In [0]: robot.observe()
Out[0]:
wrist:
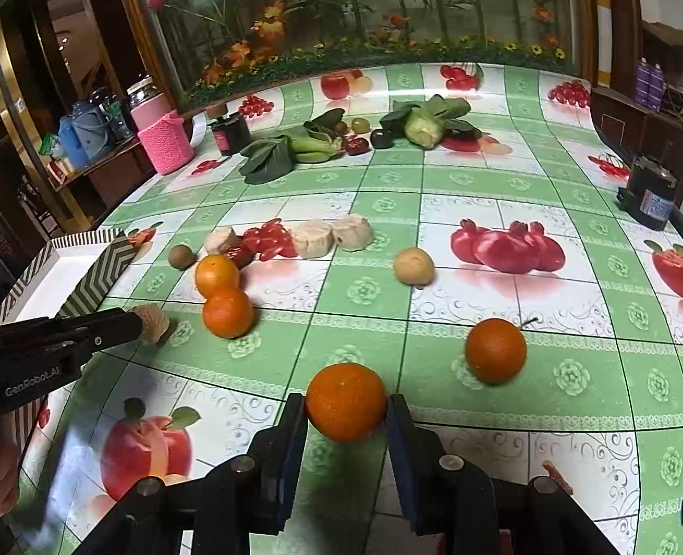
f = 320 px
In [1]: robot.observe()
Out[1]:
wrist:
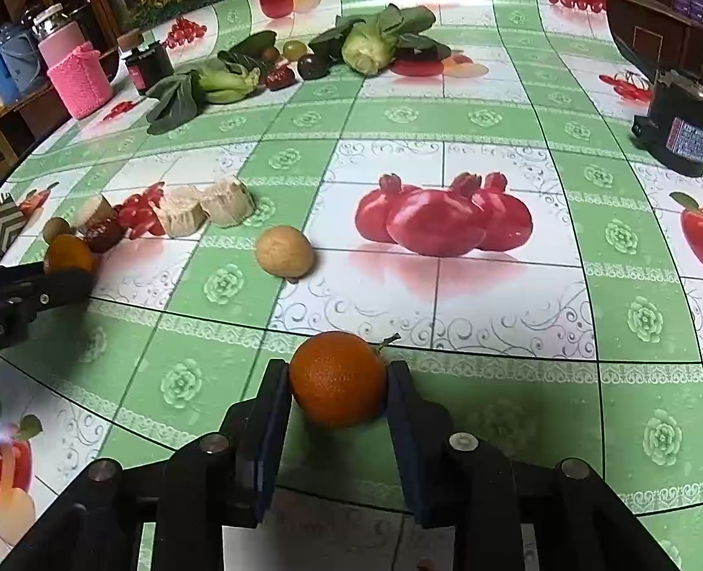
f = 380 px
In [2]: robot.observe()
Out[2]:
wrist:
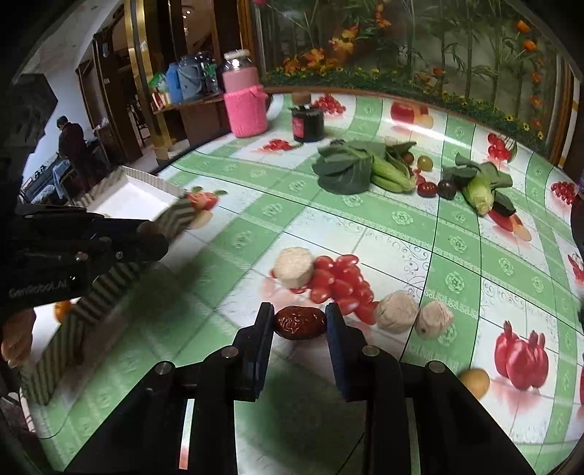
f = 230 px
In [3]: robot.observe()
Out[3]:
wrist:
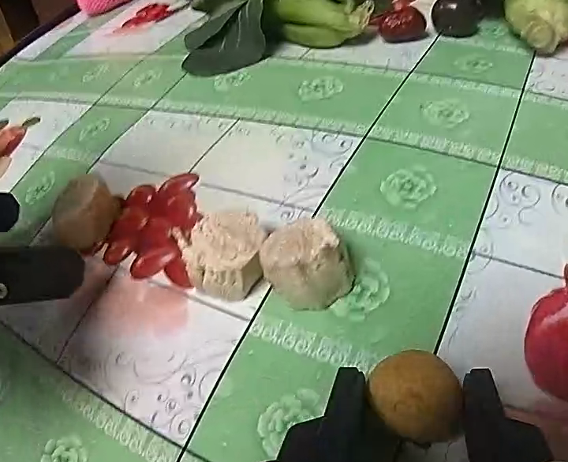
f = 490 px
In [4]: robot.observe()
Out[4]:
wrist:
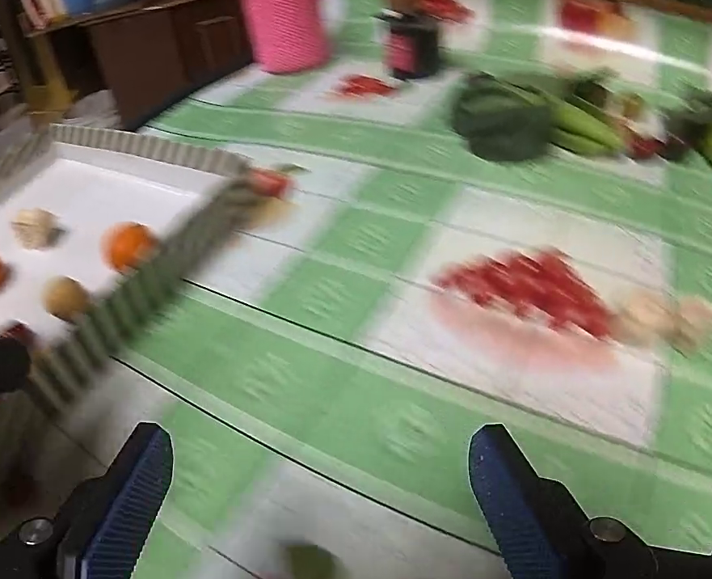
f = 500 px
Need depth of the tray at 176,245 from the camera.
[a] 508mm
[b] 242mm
[b] 242mm
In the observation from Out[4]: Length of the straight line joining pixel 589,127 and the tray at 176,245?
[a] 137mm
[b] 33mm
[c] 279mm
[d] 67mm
[c] 279mm
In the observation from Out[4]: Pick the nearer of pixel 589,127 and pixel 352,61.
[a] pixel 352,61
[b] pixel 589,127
[b] pixel 589,127
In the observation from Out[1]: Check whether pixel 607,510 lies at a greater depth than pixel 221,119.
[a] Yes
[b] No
[b] No
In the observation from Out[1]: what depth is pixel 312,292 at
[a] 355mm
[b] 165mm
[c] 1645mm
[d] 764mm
[b] 165mm
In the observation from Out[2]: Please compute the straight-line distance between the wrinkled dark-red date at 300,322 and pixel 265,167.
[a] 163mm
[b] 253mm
[b] 253mm
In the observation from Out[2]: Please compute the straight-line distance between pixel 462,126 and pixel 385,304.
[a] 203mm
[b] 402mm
[b] 402mm
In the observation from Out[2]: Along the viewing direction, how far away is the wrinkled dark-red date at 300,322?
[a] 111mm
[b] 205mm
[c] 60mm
[a] 111mm
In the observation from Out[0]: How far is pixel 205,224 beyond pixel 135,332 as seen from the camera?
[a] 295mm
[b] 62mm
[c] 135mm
[c] 135mm
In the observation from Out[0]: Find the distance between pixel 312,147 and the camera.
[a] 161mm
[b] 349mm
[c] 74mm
[b] 349mm
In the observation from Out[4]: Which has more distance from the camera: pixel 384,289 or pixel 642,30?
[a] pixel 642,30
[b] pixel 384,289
[a] pixel 642,30
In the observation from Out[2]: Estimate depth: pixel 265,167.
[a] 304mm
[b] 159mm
[a] 304mm
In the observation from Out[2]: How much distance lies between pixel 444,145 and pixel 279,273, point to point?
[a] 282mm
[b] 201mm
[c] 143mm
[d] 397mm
[d] 397mm
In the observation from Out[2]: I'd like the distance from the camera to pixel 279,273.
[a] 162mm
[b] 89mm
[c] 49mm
[a] 162mm
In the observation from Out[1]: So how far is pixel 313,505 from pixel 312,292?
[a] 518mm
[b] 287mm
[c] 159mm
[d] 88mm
[d] 88mm
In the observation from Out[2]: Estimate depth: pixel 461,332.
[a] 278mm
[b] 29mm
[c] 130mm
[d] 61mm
[c] 130mm
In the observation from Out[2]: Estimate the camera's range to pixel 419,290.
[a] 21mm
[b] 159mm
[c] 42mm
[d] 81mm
[b] 159mm
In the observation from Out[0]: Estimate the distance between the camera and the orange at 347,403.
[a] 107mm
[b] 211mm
[a] 107mm
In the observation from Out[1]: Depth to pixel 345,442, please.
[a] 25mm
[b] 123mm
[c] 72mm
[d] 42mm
[b] 123mm
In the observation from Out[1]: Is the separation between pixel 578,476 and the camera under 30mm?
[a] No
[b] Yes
[a] No
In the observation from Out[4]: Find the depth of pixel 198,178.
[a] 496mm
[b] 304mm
[b] 304mm
